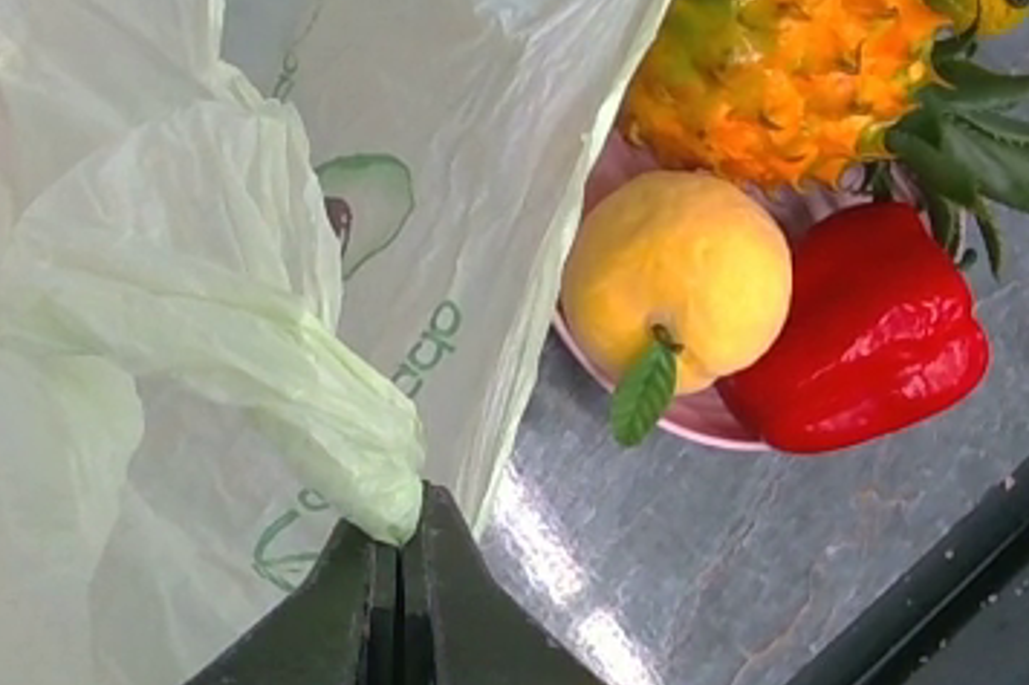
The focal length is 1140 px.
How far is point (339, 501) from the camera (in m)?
0.121
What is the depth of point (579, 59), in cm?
30.7
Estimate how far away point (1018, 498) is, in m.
0.511
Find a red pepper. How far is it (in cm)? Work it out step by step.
Position in the image: (883, 348)
Endpoints: (722, 395), (960, 276)
Size in pixels = sqrt((960 - 722)**2 + (395 - 276)**2) = 266 px
Physical size ~ 9.2 cm
Distance = focal length * physical size / size in pixels = 1140 * 9.2 / 266 = 39.4 cm
